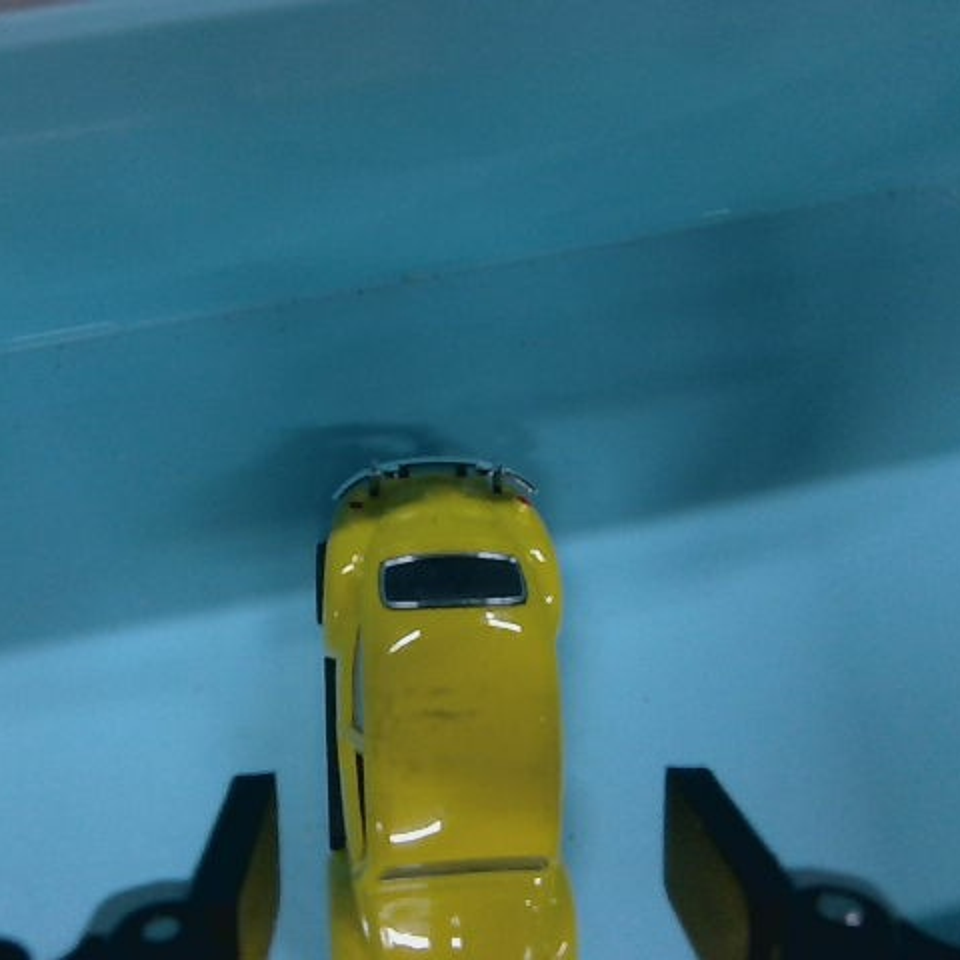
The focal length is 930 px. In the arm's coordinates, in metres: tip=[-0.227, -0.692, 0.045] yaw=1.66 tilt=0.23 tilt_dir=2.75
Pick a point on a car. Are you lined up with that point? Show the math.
Car: pixel (439, 575)
Where the gripper would land: (464, 808)
Offset right in the image ≈ -0.003 m
Offset up in the image ≈ 0.040 m
Image right, in the arm's axes = (cos(yaw), sin(yaw)) = (cos(1.66), sin(1.66)) = (-0.089, 0.996)
Image up, in the arm's axes = (-sin(yaw), cos(yaw)) = (-0.996, -0.089)
Move = offset right · image right + offset up · image up = -0.003 · (-0.089, 0.996) + 0.040 · (-0.996, -0.089) = (-0.040, -0.007) m
Target = tip + move = (-0.227, -0.692) + (-0.040, -0.007) = (-0.267, -0.699) m
Length of the move = √((-0.040)² + (-0.007)²) = 0.041 m
Lined up (within 0.02 m)? 0.041 ≥ 0.02, so no
